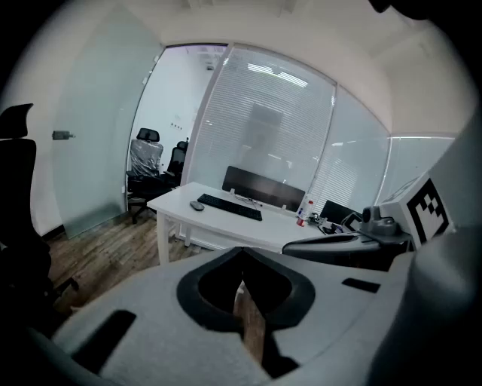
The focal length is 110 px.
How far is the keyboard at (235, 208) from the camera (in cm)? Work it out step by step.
True span: about 43.3 cm
Endpoints: (199, 197), (261, 216)
Span in pixels = sqrt((261 - 199)^2 + (216 - 197)^2) = 65 px
Distance from the camera = focal length * true span / span in pixels = 110 * 43.3 / 65 = 73.3 cm
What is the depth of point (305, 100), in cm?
86.7
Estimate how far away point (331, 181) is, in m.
1.035
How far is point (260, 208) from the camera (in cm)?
95.1
